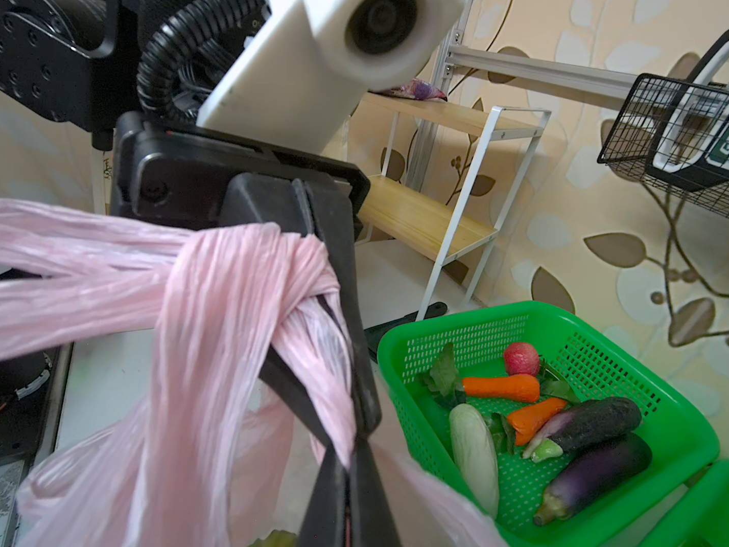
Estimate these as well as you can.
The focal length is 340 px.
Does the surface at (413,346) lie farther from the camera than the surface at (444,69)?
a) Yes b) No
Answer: b)
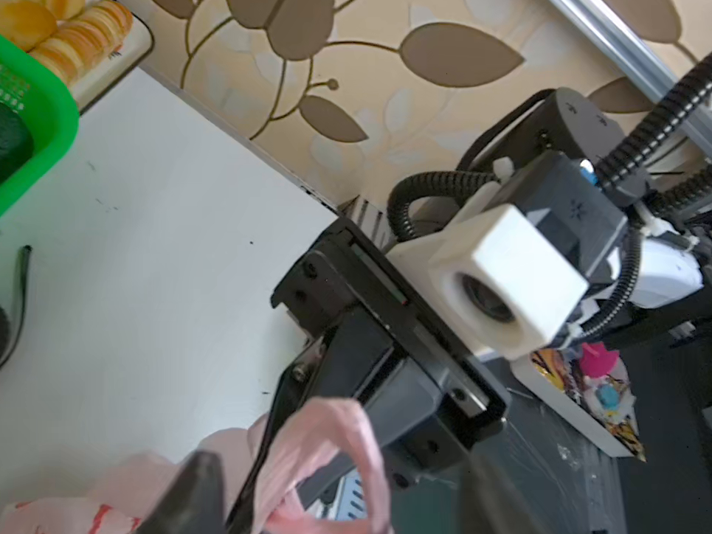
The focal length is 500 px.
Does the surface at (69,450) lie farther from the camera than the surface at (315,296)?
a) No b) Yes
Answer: b)
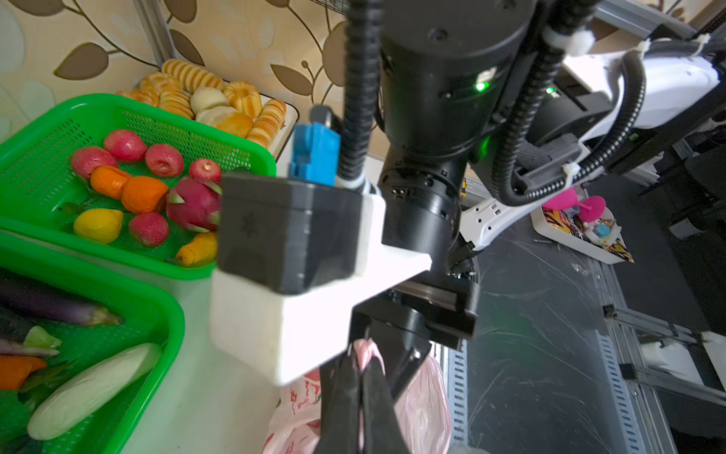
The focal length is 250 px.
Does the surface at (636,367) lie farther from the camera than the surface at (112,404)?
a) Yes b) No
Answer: a)
